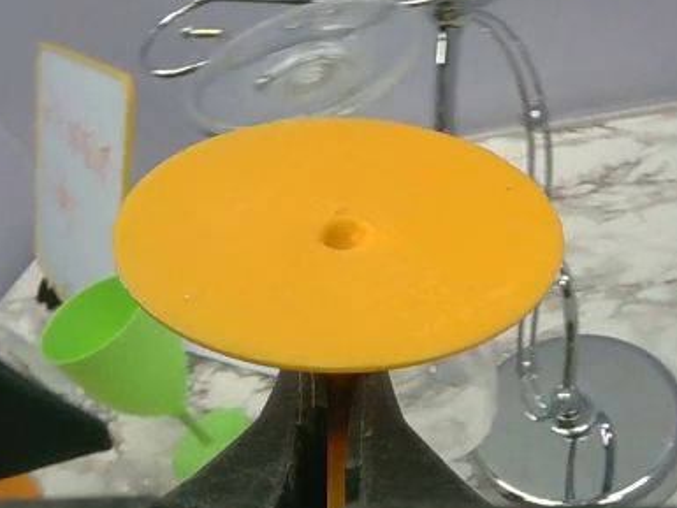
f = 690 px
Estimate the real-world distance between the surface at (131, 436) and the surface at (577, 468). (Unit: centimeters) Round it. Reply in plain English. The 3D distance between the surface at (131, 436) and the surface at (577, 468) comes to 40 centimeters.
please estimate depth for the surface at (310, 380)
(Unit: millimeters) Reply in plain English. Looking through the camera, the surface at (310, 380) is about 125 millimeters away.
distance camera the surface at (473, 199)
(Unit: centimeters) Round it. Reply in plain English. The surface at (473, 199) lies at roughly 12 centimeters from the camera.
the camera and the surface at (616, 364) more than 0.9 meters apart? No
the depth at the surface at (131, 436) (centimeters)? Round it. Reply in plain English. The distance from the camera to the surface at (131, 436) is 63 centimeters.
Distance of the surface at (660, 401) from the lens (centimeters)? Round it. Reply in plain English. The distance from the camera to the surface at (660, 401) is 42 centimeters.
